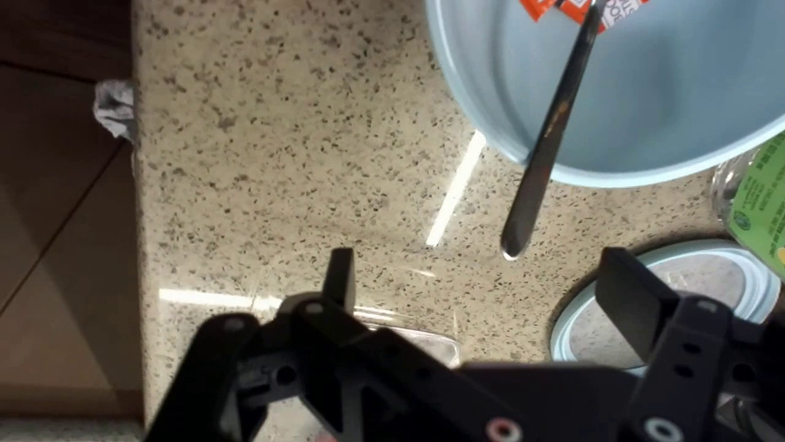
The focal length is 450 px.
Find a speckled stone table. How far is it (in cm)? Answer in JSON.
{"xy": [275, 153], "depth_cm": 25.2}
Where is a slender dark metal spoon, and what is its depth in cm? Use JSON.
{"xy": [555, 120], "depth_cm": 17.2}
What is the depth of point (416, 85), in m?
0.239
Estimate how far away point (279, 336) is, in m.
0.112
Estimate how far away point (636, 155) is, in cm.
19.6
